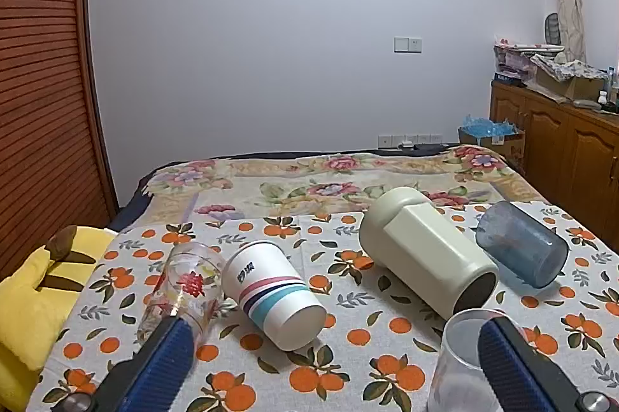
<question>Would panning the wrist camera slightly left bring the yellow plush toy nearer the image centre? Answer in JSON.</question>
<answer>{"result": "yes"}</answer>
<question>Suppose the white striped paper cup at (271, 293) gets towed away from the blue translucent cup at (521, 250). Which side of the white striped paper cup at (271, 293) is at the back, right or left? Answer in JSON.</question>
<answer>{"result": "right"}</answer>
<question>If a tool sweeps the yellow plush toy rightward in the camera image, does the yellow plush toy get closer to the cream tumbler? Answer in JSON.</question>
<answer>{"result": "yes"}</answer>
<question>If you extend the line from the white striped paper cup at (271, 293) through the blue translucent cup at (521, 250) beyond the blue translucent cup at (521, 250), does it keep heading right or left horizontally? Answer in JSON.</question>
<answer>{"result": "right"}</answer>
